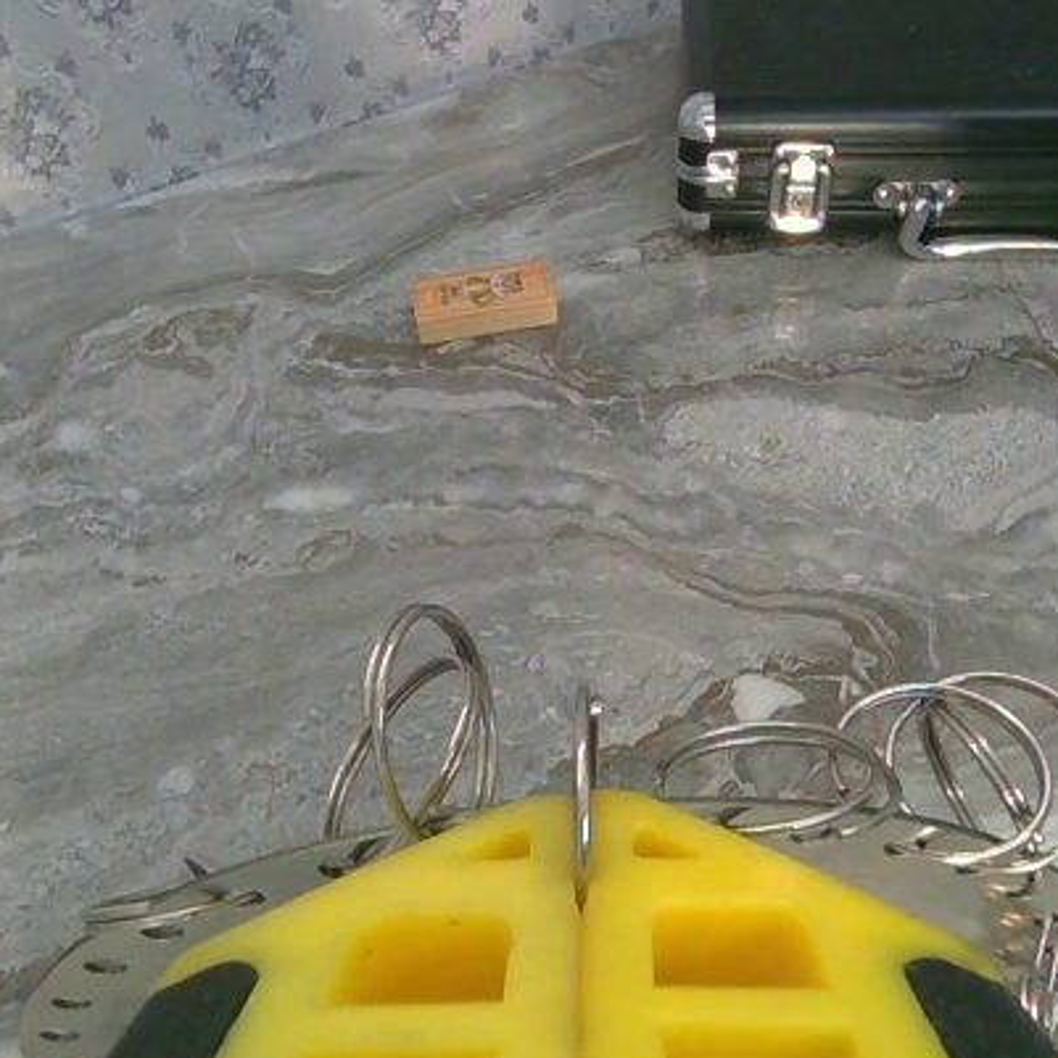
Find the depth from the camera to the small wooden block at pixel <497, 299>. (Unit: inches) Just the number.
17
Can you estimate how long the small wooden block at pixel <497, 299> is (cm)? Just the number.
6
